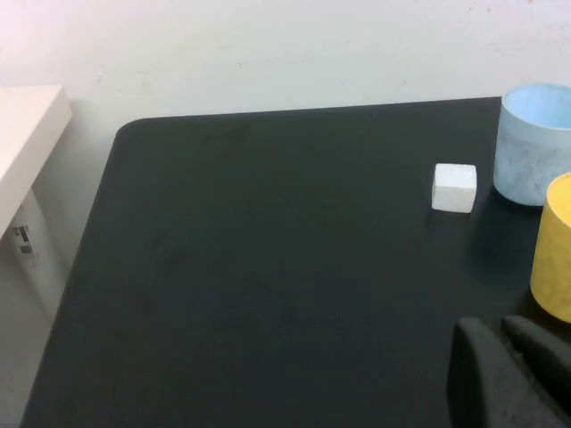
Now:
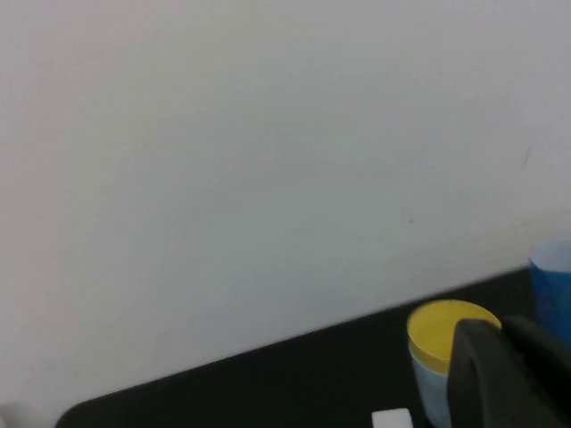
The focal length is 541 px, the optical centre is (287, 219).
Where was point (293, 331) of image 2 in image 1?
[370, 94]
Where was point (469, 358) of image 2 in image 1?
on the gripper
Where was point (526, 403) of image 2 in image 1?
on the gripper
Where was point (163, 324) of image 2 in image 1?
[243, 49]
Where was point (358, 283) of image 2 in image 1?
[453, 54]
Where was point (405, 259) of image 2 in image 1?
[512, 37]
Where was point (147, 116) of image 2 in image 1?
out of view
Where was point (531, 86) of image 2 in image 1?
out of view
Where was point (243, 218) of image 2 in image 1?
out of view
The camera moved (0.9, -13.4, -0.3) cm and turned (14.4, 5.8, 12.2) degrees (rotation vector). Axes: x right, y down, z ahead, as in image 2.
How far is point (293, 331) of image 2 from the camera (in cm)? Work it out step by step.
Same point in image 1: (370, 94)
Lens distortion: small
Corrected for the turn = (370, 94) rotated by (-14.4, -5.8, -12.2) degrees = (300, 223)
Shift in y = 223 - 331 = -108 px
Pixels from centre = 223 - 219 = 4 px
Depth = (focal length * move down - pixels from centre * move ahead) / shift = (541 * (-13.4) - 4 * (-0.3)) / (-108) = (-7249.4 - (-1.2)) / (-108) = -7248.2 / (-108) = 67.1 cm
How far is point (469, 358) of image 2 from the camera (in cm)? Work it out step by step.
Same point in image 1: it moves with the camera, so can't triangulate
Estimated depth ≈ 10.2 cm
